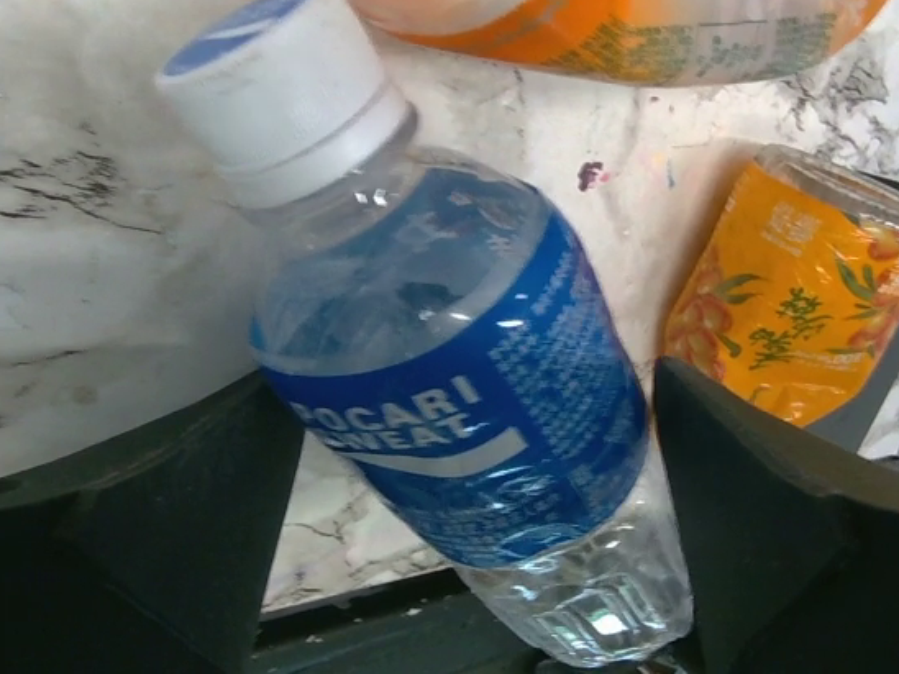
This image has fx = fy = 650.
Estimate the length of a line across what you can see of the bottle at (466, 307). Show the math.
Physical size ≈ 5.8 cm
Endpoints: (327, 445), (561, 215)
Size in pixels = √((561 − 327)² + (445 − 215)²) = 328 px
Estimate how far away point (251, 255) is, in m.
0.135
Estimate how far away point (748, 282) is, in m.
0.197
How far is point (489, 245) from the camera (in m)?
0.101
